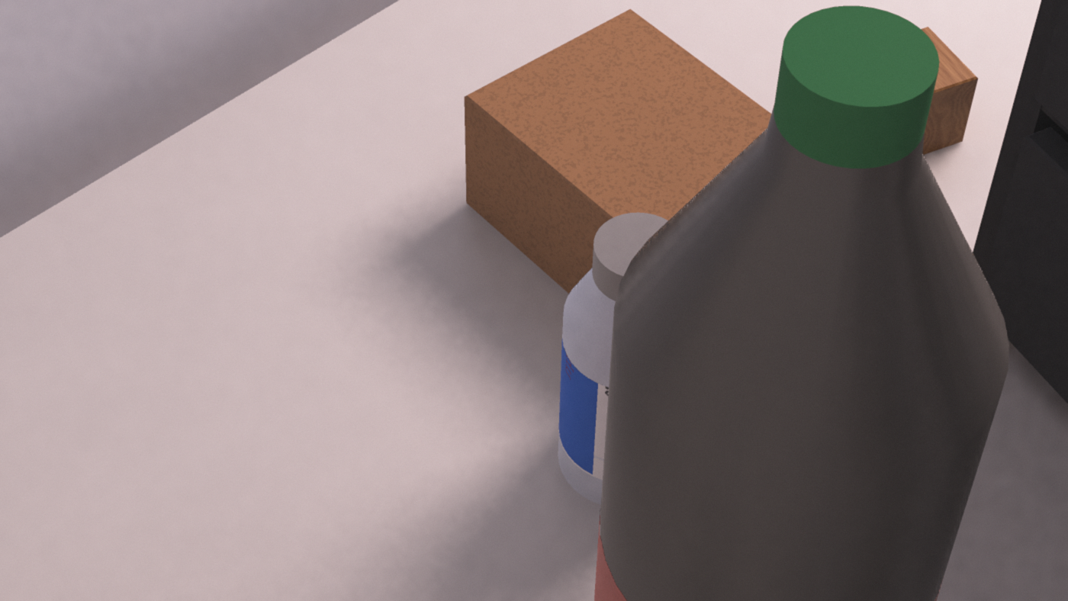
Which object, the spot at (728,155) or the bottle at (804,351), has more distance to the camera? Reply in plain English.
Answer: The spot at (728,155), I'd say.
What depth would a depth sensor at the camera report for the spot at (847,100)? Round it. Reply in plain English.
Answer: The depth is 35 cm.
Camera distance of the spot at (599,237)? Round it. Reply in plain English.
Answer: 60 cm.
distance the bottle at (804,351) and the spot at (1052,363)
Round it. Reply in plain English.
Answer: Somewhere around 34 cm.
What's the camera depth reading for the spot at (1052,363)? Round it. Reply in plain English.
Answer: Approximately 68 cm.
